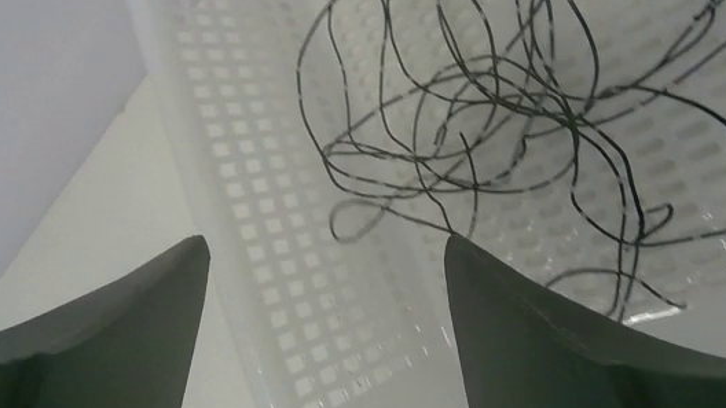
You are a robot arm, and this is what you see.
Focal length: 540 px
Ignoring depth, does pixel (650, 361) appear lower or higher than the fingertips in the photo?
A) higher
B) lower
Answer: B) lower
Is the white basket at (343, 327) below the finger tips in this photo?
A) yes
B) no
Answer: A) yes
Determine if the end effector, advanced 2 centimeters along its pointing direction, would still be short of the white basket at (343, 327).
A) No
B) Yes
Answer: B) Yes
